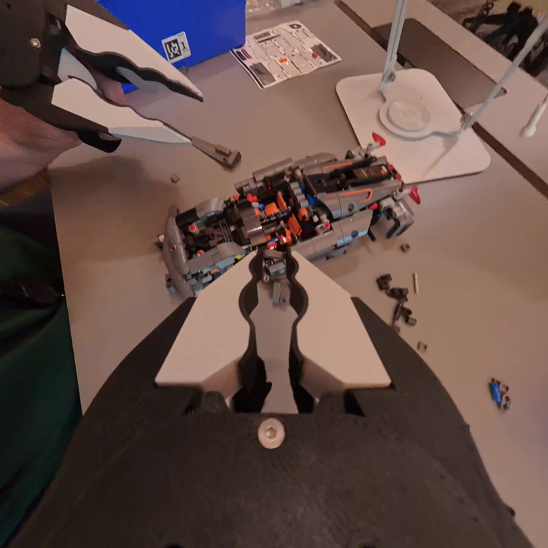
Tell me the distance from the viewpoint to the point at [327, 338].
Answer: About 7.6 cm.
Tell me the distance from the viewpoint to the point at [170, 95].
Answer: About 37.1 cm.
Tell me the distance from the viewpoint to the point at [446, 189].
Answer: About 30.3 cm.
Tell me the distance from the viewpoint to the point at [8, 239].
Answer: About 24.8 cm.
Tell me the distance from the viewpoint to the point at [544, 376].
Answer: About 22.1 cm.
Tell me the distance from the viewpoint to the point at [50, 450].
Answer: About 21.8 cm.
